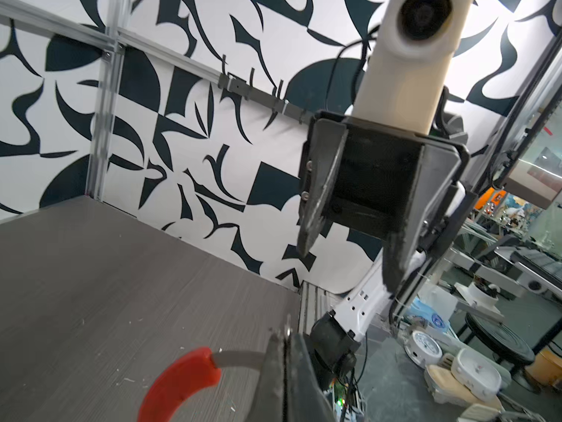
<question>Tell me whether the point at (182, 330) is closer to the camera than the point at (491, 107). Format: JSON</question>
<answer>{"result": true}</answer>
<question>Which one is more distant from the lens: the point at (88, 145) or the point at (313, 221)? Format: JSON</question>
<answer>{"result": "point at (88, 145)"}</answer>
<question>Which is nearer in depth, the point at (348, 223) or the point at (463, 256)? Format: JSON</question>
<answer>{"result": "point at (348, 223)"}</answer>
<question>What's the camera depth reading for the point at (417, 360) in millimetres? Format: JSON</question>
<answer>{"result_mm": 674}</answer>
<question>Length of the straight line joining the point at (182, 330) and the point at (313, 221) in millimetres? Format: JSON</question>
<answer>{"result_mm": 495}</answer>
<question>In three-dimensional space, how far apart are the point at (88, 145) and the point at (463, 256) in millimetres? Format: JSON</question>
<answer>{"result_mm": 1109}</answer>
